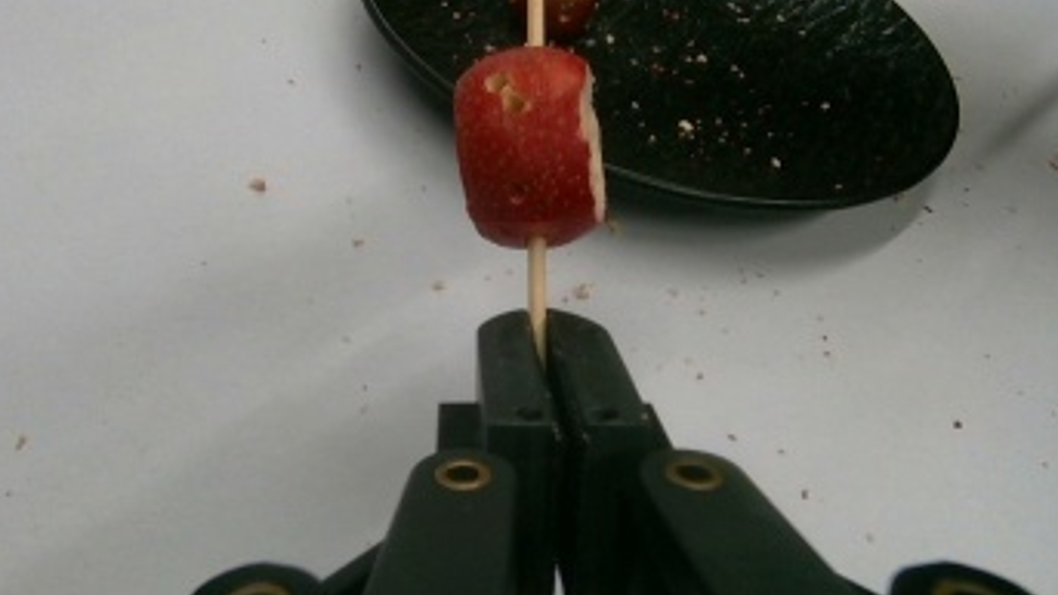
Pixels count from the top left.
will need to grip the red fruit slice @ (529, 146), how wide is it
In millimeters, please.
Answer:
Just about 18 millimeters.
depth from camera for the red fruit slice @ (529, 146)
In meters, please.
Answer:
It's about 0.087 meters away.
